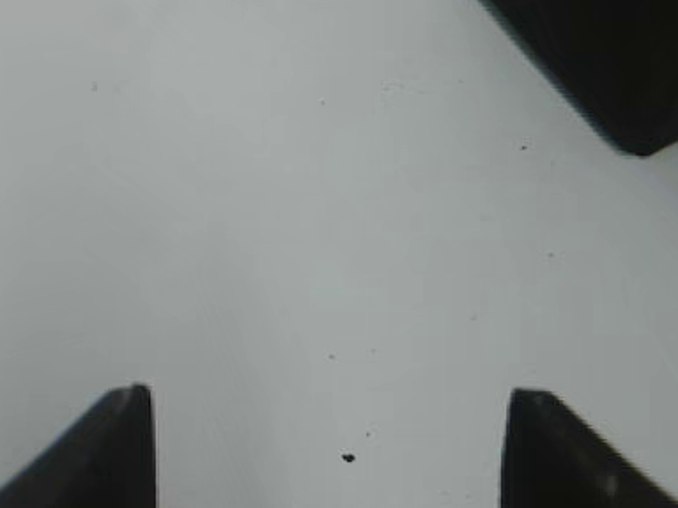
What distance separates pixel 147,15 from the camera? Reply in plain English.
Pixel 147,15 lies at roughly 45.8 cm from the camera.

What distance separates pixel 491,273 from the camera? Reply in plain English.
Pixel 491,273 lies at roughly 40.3 cm from the camera.

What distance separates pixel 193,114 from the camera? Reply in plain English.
Pixel 193,114 lies at roughly 43.2 cm from the camera.

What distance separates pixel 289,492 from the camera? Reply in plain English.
Pixel 289,492 lies at roughly 35.0 cm from the camera.

